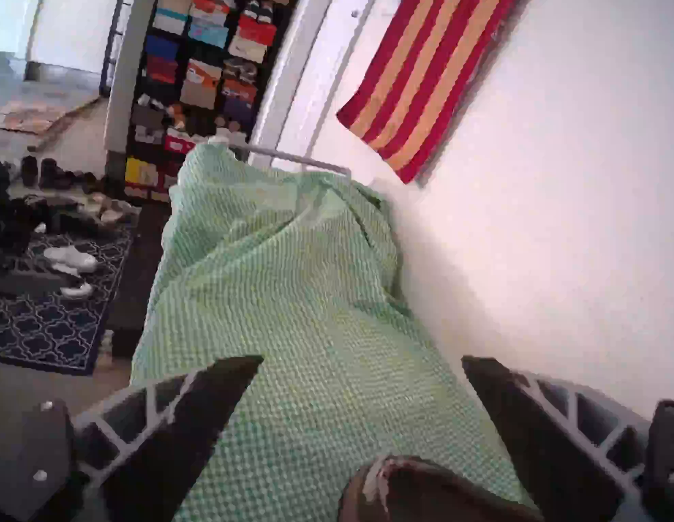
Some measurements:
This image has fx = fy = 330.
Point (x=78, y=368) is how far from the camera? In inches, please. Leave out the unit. 44.8
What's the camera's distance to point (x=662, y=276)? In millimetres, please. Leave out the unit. 228
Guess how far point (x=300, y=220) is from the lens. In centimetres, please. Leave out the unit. 45.5
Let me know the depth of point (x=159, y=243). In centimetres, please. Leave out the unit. 168.9
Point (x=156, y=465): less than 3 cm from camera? No.
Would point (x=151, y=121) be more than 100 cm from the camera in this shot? Yes.
